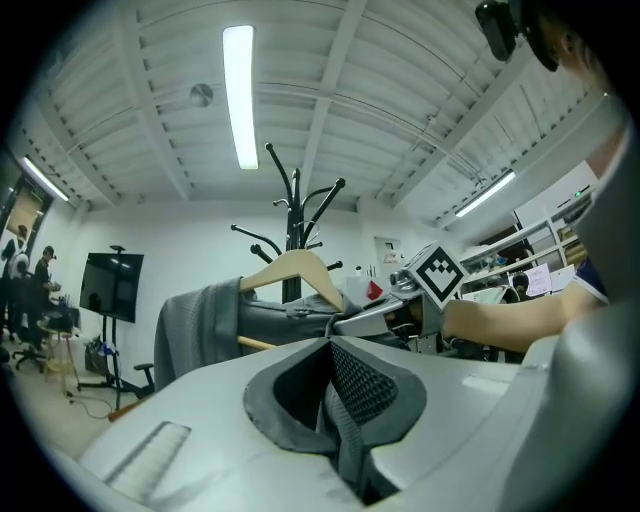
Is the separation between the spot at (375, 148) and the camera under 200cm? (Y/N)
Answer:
Y
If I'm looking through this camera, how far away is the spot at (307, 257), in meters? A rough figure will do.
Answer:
0.24
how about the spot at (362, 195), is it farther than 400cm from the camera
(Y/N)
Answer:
N
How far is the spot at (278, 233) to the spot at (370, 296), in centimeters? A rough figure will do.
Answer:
128
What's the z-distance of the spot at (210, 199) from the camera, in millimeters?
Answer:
1743
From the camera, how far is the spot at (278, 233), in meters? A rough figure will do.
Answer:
1.81
